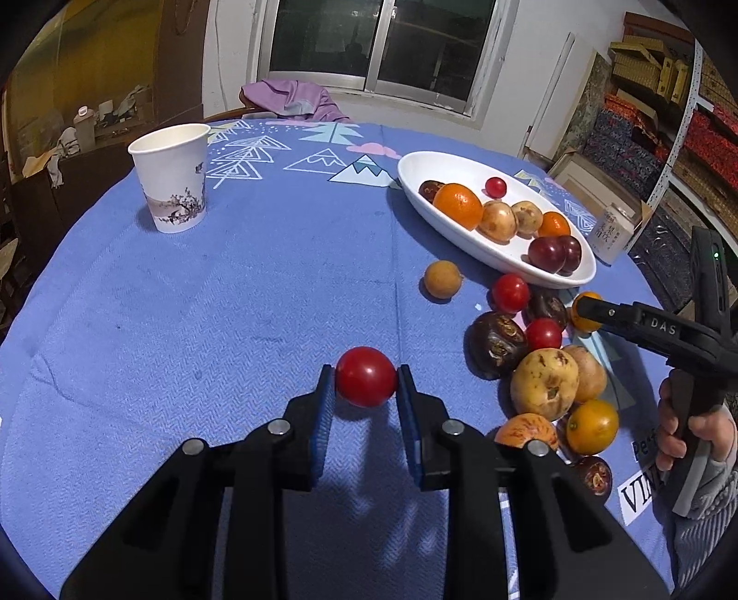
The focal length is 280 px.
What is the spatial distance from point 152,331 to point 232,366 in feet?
0.203

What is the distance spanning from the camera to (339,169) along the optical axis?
0.329 meters

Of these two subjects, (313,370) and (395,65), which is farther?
(395,65)

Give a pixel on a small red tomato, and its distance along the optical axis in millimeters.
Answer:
[366,376], 111 millimeters

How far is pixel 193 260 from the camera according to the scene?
0.608 ft

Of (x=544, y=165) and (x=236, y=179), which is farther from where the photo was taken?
(x=544, y=165)

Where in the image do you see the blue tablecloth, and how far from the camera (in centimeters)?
[231, 300], 16.9 centimeters

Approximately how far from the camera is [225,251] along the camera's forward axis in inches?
7.80

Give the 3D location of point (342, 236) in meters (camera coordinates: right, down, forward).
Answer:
(-0.019, -0.057, 0.233)

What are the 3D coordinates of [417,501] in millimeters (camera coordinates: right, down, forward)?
(25, 94, 110)

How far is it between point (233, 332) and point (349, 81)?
1.459 meters

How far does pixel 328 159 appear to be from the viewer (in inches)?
13.60

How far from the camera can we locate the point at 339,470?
0.381 ft

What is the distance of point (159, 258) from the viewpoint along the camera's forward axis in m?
0.180

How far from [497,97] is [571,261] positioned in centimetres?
136.4

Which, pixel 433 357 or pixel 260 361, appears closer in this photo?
pixel 260 361

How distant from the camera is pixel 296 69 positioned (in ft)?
3.368

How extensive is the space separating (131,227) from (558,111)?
1801mm

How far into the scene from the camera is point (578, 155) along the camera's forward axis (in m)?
1.047
